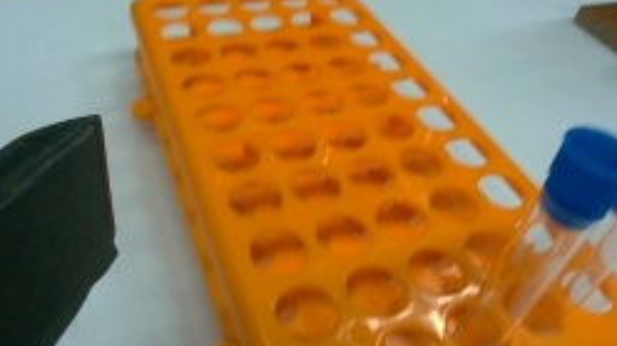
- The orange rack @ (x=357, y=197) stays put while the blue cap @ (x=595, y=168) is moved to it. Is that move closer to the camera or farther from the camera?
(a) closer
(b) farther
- b
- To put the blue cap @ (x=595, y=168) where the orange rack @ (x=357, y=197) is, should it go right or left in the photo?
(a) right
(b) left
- b
